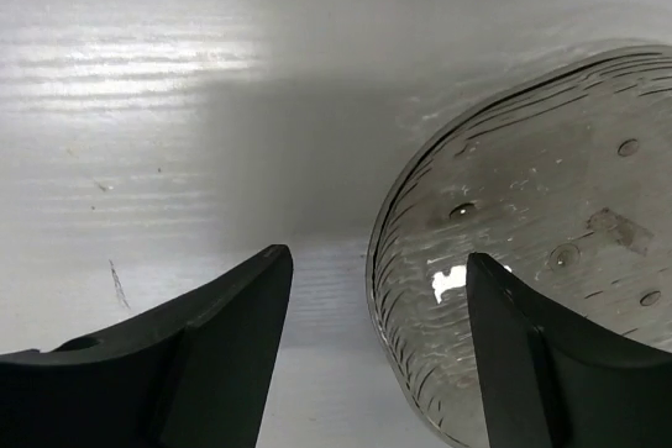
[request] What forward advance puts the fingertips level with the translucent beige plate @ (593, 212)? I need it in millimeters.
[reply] 27 millimeters
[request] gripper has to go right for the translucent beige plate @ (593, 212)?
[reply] Yes
